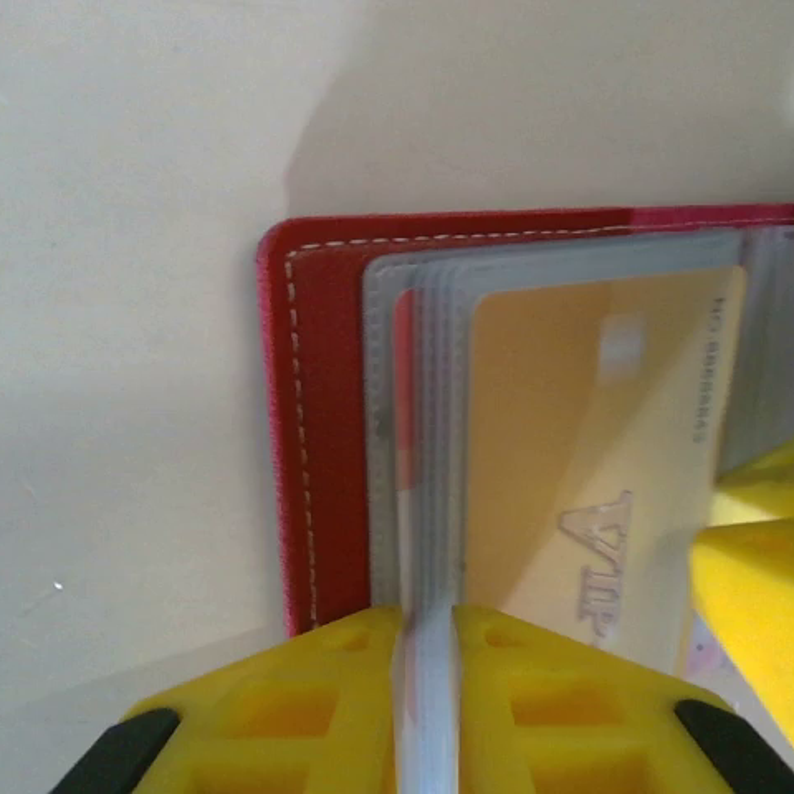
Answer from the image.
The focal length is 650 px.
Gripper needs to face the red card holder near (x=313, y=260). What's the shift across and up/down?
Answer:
Left by 1.3 centimeters, up by 5.4 centimeters
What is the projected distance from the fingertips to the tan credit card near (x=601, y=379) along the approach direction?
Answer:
1.6 centimeters
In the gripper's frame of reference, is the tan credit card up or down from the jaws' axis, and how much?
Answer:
Up by 3.4 centimeters
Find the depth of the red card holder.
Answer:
7.5 centimeters
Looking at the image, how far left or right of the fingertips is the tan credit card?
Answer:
Right by 2.5 centimeters
